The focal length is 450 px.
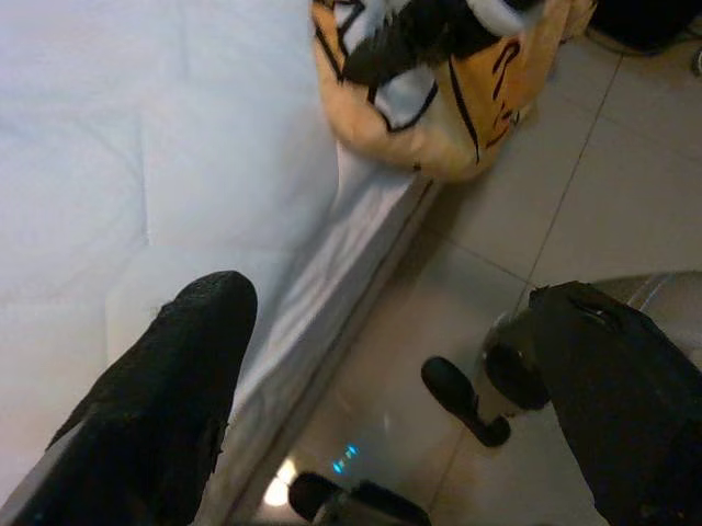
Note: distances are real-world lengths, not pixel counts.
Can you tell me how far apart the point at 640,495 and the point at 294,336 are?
0.249 m

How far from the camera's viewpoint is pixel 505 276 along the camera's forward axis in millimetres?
899

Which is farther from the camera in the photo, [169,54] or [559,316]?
[169,54]

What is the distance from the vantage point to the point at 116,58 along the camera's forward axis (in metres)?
0.257

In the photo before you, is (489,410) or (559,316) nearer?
(559,316)

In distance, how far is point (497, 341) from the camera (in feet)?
1.575

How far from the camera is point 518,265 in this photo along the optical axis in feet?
2.988

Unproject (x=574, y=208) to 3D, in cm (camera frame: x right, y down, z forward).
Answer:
(47.8, -12.1, 97.6)

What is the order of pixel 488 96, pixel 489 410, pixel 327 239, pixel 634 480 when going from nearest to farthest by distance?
pixel 634 480, pixel 327 239, pixel 488 96, pixel 489 410

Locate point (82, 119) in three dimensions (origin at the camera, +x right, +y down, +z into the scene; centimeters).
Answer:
(-14.7, -7.8, 23.9)

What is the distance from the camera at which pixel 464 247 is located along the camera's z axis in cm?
91.3

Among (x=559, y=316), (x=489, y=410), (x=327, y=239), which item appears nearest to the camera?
(x=559, y=316)

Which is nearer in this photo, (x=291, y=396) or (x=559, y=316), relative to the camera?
(x=559, y=316)

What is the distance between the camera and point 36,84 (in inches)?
9.61

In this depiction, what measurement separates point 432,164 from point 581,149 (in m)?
0.867

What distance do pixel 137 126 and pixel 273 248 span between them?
3.87 inches

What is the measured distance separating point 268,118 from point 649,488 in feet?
0.809

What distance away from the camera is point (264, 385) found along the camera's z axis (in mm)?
299

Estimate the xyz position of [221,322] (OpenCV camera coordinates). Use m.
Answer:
(-0.024, 0.011, 0.081)

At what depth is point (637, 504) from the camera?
68 millimetres

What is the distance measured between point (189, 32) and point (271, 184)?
11.0 centimetres

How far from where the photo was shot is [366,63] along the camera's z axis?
0.261 meters

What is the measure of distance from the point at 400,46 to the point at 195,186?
135 mm
